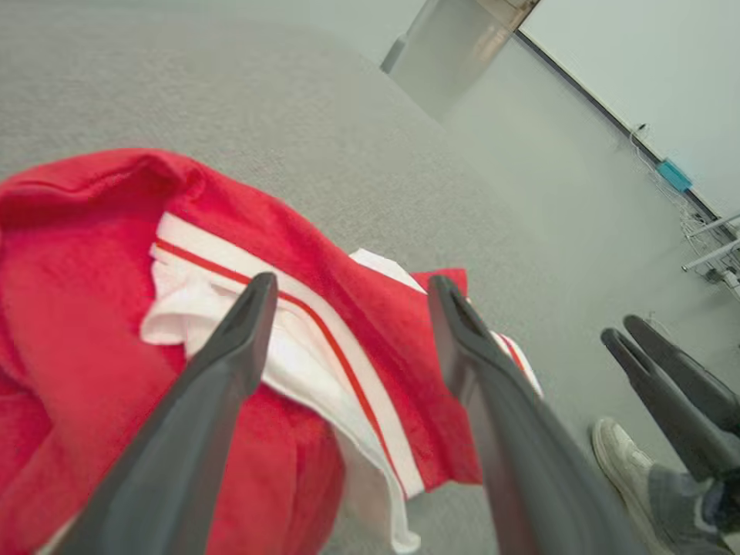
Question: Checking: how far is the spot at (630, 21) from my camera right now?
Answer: 2.759 m from the camera.

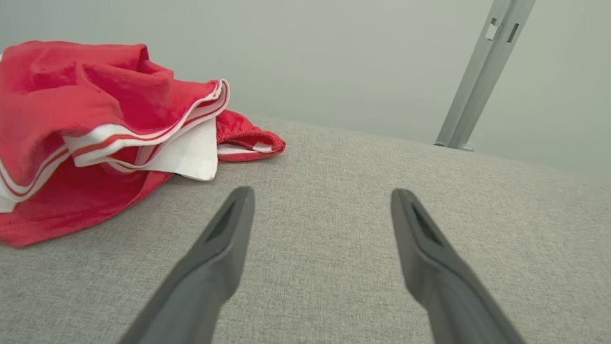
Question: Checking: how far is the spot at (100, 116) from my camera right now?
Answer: 0.179 m from the camera.

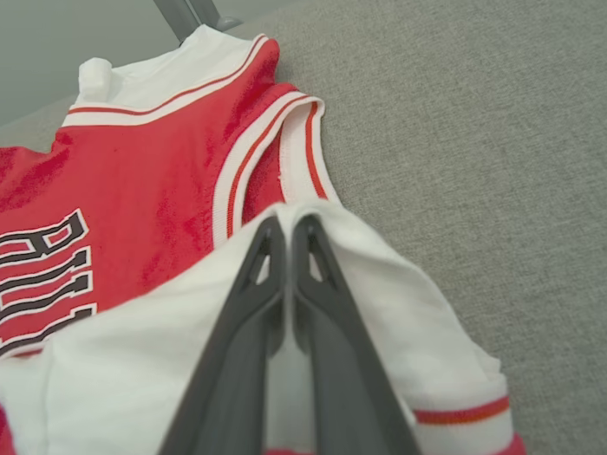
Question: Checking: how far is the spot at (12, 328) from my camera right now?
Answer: 0.191 m from the camera.

